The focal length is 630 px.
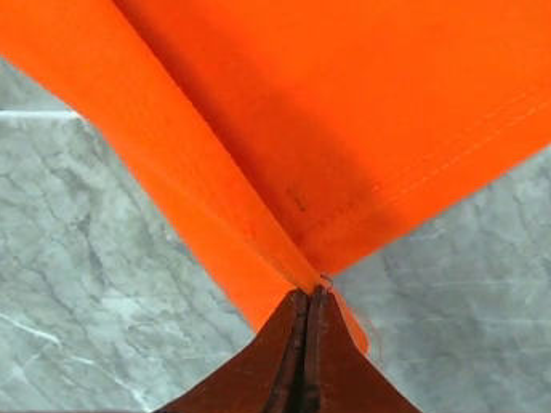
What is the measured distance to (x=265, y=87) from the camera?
0.628 feet

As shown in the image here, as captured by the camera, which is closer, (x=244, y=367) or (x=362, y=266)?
(x=244, y=367)

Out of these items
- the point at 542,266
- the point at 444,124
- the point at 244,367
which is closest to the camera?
the point at 244,367

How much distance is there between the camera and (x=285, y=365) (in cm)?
9.7

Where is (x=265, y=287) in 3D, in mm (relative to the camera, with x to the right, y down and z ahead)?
(-3, 27, 207)

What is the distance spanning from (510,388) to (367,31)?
14.6 cm

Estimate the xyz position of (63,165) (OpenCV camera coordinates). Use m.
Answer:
(-0.067, -0.013, 0.208)

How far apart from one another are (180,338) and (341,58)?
0.379 ft

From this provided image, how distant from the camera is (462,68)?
186 mm

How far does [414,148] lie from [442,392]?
0.333 ft

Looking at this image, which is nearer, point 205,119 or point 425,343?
point 205,119

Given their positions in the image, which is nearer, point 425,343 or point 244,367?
point 244,367

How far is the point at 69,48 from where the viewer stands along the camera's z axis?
17.4 centimetres

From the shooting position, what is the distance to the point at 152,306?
22.7 centimetres

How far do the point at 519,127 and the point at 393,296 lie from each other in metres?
0.073

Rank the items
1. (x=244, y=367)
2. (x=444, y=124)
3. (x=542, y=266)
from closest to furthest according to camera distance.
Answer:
(x=244, y=367) → (x=444, y=124) → (x=542, y=266)

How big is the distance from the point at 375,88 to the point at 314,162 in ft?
0.097

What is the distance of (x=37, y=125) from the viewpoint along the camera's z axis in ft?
0.666

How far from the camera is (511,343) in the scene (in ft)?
0.742

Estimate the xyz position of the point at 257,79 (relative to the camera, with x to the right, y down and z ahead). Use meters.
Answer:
(-0.005, -0.038, 0.191)

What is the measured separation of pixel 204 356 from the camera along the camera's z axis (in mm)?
234

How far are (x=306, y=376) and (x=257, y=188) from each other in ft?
0.378

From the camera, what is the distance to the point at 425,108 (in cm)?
19.1
